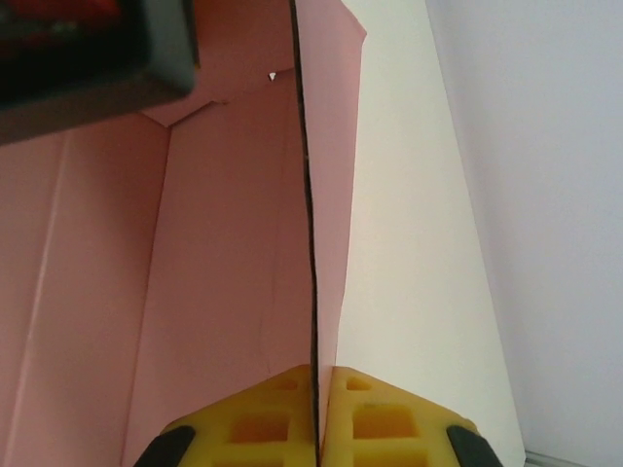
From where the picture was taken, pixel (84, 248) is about 6.1 in away.
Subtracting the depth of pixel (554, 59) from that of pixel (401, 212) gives -3.2 in.
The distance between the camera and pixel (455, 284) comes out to 15.4 in.
